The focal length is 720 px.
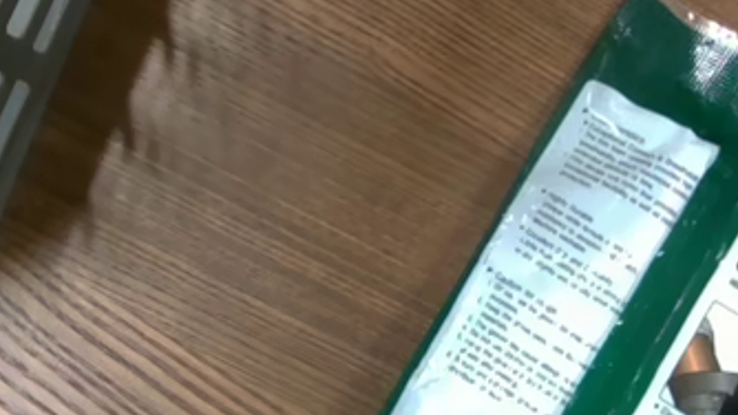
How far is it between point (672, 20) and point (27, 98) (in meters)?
0.23

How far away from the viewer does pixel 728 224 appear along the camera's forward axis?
0.25 metres

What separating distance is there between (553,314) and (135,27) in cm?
18.3

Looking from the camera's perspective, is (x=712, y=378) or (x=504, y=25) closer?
(x=712, y=378)

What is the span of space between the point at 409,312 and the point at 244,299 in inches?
2.37

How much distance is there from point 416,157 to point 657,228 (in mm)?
87

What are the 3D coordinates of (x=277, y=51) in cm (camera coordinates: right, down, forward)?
(-3.4, -5.8, 26.4)

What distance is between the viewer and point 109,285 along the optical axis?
0.853 ft

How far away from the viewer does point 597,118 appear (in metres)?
0.26

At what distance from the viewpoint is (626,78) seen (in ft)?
0.86

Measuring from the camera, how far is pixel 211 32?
0.863 feet

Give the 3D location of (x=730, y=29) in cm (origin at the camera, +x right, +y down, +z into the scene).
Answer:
(13.6, -6.7, 26.9)

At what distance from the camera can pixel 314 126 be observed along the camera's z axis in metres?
0.26

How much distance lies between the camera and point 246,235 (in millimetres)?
261

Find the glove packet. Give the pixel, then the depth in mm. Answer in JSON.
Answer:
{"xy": [683, 349], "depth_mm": 246}

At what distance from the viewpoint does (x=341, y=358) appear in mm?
261
